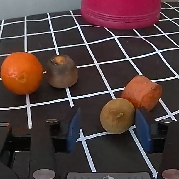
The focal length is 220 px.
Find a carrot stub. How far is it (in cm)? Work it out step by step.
Pixel: (142, 92)
Edges: (126, 84), (157, 102)
Size in the image = √((157 − 126)² + (102 − 84)²) = 36 px
True size ≈ 3.0 cm
Depth = focal length × true size / size in the image = 220 × 3.0 / 36 = 18.3 cm
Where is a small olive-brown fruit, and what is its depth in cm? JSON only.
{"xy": [117, 116], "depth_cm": 15.5}
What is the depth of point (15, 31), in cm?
30.4
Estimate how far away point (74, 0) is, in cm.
40.0
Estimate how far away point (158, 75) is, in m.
0.231
